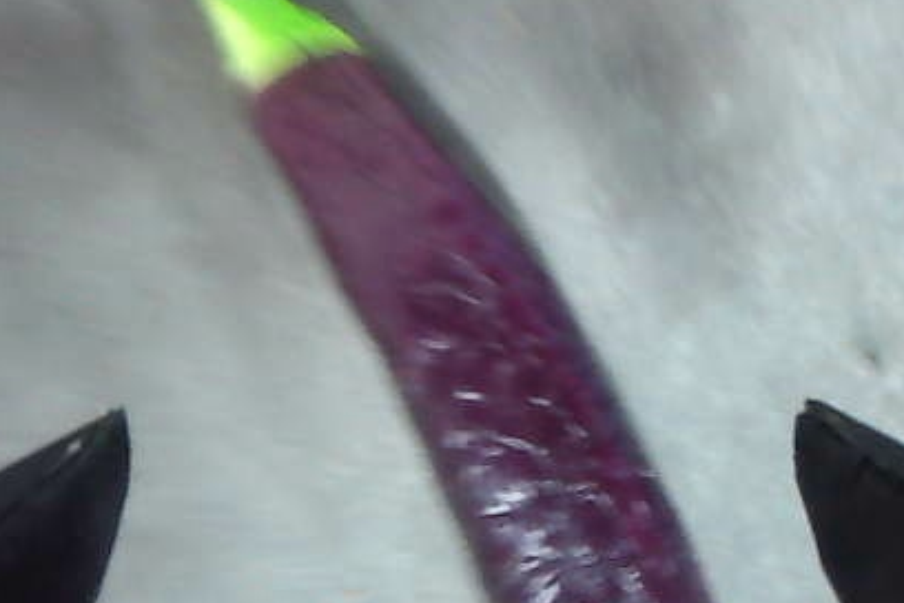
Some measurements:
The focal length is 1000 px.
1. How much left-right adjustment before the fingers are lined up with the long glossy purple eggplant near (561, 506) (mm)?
Roughly 17 millimeters to the right for the long glossy purple eggplant near (561, 506).
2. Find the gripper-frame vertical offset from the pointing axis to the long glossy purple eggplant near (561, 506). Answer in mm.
The up/down offset of the long glossy purple eggplant near (561, 506) from the tool axis, in the gripper's frame, is 37 millimeters down.
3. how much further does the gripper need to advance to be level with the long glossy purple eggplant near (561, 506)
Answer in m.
Approx. 0.04 meters.
